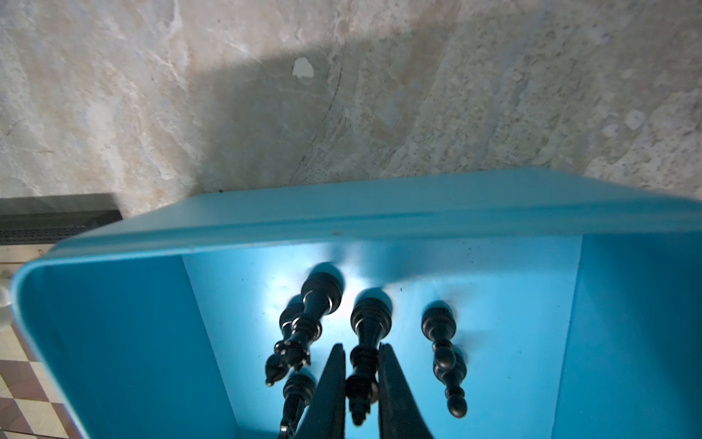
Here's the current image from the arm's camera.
For this image, determine the depth of the point at (407, 414). Report lengths in cm.
Answer: 6.2 cm
nearer the camera? the point at (146, 273) or the point at (205, 376)
Answer: the point at (146, 273)
What distance separates the point at (407, 414) from the point at (392, 391), in cm?
Answer: 0.8 cm
Quick sanity check: the point at (136, 274) more than 20 cm out from the camera? Reply YES or NO.
Answer: NO
Need to know the nearer one: the point at (392, 391) or the point at (456, 125).
Answer: the point at (392, 391)
